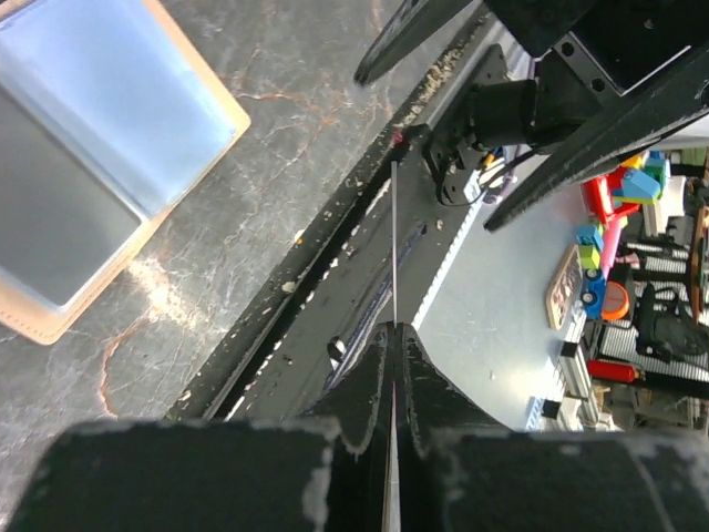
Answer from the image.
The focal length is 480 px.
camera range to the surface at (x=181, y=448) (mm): 34
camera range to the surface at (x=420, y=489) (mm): 48
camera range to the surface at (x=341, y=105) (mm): 356
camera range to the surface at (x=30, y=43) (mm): 210
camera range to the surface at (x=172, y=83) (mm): 254
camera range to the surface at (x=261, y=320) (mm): 318
